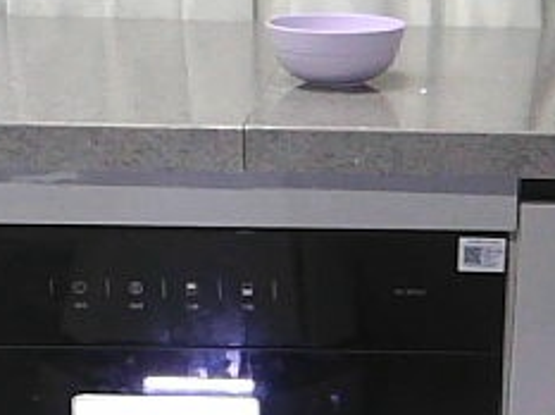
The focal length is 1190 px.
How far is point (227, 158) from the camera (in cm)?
96.6
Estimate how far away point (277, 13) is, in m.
1.588
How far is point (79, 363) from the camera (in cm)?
104.2
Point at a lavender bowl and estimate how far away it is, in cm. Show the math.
Location: (322, 46)
Edge pixels: (275, 48), (396, 48)
Apparent size = 396 − 275 = 121 px
Real size ≈ 11.3 cm
Depth = focal length × real size ÷ apparent size = 1190 × 11.3 ÷ 121 = 111.1 cm
